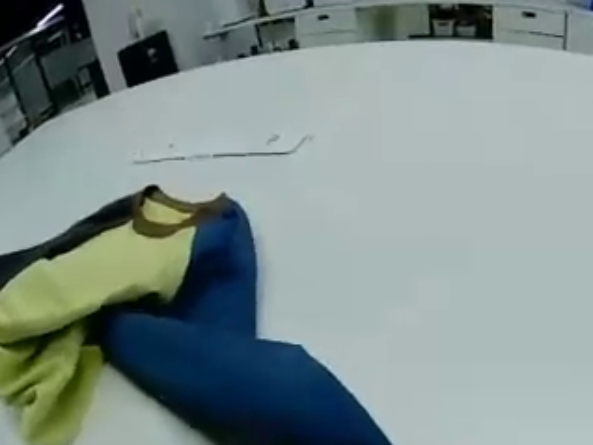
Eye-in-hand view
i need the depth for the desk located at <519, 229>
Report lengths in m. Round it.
0.27 metres
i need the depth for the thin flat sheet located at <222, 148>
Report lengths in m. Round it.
0.53 metres
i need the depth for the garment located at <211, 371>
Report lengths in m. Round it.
0.18 metres
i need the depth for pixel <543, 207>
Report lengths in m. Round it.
0.28 metres
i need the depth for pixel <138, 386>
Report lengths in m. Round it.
0.25 metres
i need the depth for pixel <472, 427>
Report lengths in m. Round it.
0.16 metres
